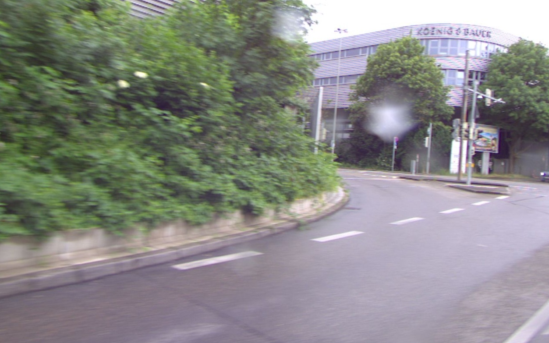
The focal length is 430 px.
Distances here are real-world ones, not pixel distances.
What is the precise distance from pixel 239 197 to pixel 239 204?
22 centimetres

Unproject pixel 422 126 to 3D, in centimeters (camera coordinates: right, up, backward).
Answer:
(1580, 466, -4727)

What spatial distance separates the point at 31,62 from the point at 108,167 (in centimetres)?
234

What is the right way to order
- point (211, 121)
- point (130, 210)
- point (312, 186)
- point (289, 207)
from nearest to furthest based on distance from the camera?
1. point (130, 210)
2. point (211, 121)
3. point (289, 207)
4. point (312, 186)

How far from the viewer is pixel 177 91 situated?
8394 mm

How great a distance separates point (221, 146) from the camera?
349 inches

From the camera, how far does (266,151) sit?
38.4ft

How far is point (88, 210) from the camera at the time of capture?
5.64 m

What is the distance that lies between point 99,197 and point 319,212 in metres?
5.98

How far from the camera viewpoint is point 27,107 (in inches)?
248

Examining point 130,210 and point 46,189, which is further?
point 130,210

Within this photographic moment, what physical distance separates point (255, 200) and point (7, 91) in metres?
4.54

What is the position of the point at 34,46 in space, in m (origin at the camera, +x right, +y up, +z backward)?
(-3.93, 1.96, -6.82)

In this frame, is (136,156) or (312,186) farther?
(312,186)

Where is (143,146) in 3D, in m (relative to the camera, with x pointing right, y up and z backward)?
(-2.25, 0.41, -7.24)

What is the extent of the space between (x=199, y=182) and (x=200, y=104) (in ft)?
6.77

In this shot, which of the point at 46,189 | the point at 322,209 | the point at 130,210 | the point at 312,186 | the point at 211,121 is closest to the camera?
the point at 46,189

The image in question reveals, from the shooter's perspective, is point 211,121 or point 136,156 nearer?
point 136,156

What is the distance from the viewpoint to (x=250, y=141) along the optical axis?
36.5 ft

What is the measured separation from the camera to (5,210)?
190 inches

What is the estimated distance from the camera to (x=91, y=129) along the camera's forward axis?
272 inches

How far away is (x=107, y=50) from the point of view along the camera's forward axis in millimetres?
7652

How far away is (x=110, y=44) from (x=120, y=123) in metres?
1.36
